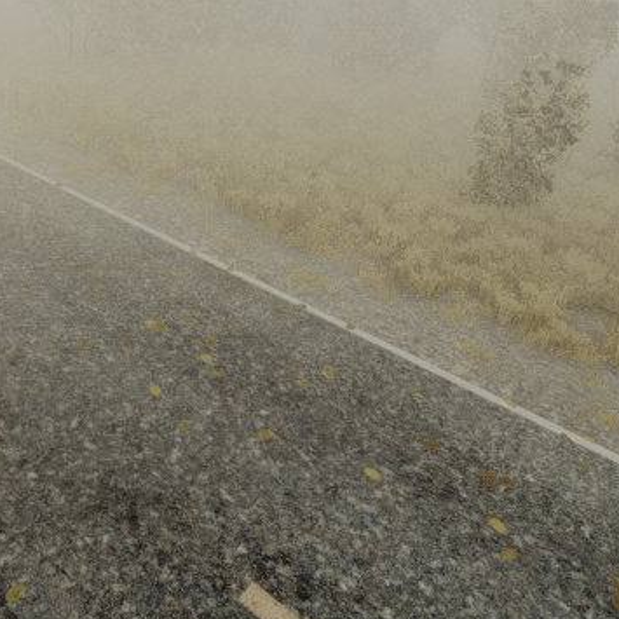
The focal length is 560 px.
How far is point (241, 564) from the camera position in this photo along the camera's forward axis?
4.13m

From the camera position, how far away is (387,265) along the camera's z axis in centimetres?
928

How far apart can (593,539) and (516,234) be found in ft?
22.1

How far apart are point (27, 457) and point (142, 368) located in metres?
1.46

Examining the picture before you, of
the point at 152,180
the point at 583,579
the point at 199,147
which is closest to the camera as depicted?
the point at 583,579

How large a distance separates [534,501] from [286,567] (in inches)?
94.2

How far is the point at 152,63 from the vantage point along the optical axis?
1916 cm

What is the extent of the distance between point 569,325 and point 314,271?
353 centimetres

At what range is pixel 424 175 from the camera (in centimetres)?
1337

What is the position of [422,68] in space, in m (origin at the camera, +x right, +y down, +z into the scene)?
(5.24, -11.44, 26.48)

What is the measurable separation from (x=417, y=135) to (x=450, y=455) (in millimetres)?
12098

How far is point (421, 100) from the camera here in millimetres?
19992

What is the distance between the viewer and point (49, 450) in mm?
4462

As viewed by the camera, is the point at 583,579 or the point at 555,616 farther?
the point at 583,579

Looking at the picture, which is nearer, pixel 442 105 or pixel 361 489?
pixel 361 489

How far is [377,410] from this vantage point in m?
5.92

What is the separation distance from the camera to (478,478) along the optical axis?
546cm

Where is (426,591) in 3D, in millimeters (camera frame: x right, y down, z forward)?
(768, 1946, 4356)

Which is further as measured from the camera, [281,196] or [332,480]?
[281,196]

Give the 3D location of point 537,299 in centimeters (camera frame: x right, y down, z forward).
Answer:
(314, -21, 858)

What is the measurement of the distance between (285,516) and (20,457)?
2161 mm

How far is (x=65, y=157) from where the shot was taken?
35.0 feet

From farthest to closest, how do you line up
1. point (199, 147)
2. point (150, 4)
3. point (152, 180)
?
point (150, 4), point (199, 147), point (152, 180)
